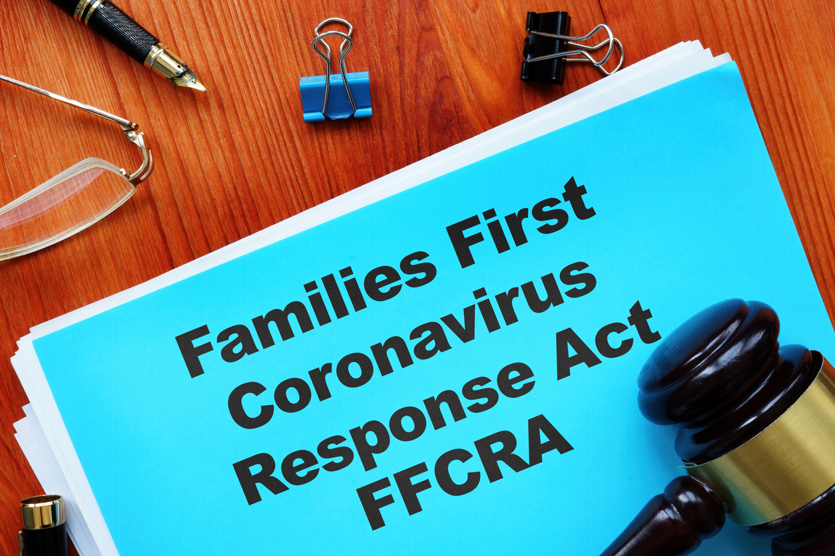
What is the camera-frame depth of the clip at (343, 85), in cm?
28.5
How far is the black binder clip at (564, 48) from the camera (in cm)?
28.7
